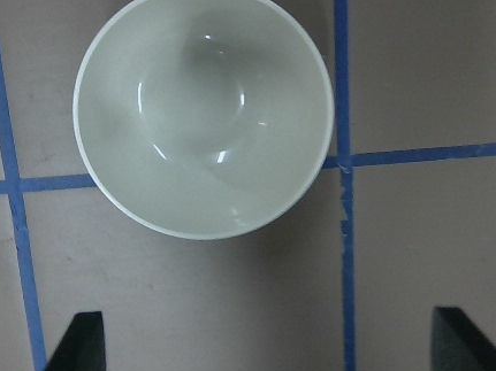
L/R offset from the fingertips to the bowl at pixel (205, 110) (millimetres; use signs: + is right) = -24
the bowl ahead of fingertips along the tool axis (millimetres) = 150
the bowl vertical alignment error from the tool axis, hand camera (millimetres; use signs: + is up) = 52
